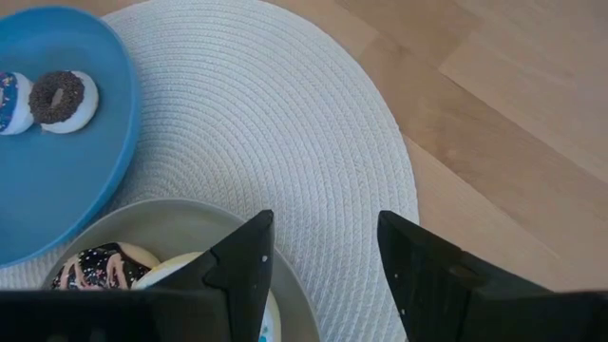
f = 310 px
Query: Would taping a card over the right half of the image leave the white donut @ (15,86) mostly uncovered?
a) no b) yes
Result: b
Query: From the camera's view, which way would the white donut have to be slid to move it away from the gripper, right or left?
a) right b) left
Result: b
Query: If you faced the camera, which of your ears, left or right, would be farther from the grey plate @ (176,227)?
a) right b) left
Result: b
